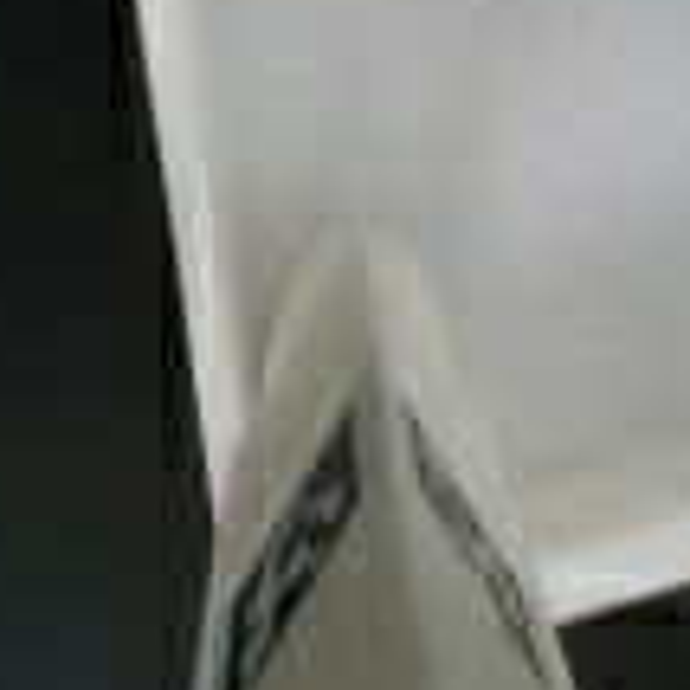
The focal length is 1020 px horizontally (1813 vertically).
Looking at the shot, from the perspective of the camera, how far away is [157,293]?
0.194 meters

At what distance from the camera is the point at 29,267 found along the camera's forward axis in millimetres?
194

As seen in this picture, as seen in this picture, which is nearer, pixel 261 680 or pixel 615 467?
pixel 261 680

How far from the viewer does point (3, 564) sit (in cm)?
20.1

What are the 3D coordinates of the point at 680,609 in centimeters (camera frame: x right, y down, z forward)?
(6.6, 2.9, 20.0)

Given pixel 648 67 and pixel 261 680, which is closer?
pixel 261 680

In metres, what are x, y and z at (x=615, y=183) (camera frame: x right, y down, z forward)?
(0.050, -0.017, 0.190)

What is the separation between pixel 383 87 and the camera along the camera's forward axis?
0.189 metres

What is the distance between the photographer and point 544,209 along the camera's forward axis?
19.1cm

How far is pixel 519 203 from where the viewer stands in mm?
191

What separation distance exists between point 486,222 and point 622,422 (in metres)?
0.034

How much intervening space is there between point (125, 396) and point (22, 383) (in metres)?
0.020

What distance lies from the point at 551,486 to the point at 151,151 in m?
0.084

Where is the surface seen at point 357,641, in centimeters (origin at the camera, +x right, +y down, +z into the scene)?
(0.1, 1.3, 8.1)

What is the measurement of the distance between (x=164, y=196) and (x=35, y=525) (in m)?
0.046

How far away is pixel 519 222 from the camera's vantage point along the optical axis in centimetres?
19.1

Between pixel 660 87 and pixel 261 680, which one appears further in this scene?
pixel 660 87

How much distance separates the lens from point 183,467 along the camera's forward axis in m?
0.199

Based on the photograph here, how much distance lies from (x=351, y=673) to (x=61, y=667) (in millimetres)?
139

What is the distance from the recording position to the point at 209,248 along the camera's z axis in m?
0.169
